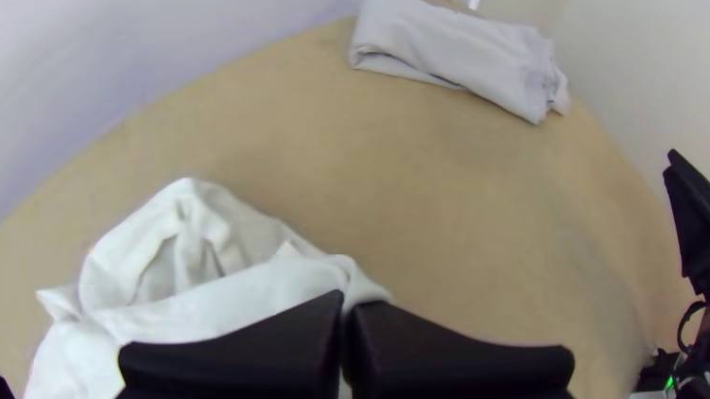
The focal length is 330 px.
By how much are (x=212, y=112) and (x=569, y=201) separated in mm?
440

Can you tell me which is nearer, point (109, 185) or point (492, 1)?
point (109, 185)

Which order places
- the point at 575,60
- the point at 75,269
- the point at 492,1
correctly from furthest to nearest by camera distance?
1. the point at 575,60
2. the point at 492,1
3. the point at 75,269

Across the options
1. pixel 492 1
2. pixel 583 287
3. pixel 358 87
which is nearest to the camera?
pixel 583 287

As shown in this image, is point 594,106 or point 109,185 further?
point 594,106

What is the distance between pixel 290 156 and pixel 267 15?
0.290 meters

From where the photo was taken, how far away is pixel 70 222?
10.59 inches

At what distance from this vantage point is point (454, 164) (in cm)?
34.1

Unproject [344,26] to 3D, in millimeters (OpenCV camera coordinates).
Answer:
(-14, -260, 439)

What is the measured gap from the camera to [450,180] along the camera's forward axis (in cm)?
33.1

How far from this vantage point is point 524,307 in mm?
276

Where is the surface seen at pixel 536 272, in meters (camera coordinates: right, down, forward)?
(0.188, 0.073, 0.293)

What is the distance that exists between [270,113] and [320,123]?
0.193 feet

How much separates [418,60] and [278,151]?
0.682 ft

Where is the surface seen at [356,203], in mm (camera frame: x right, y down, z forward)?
(2, 4, 309)

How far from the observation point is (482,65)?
15.01 inches

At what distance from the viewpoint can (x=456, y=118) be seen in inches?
14.62

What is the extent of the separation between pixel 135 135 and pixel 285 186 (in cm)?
21.0

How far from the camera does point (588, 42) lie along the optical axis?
117.8 cm

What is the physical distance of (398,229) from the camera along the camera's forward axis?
30.2 centimetres

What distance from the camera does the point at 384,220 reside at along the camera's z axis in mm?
304

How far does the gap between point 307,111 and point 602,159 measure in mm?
421

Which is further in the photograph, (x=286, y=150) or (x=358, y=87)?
(x=358, y=87)
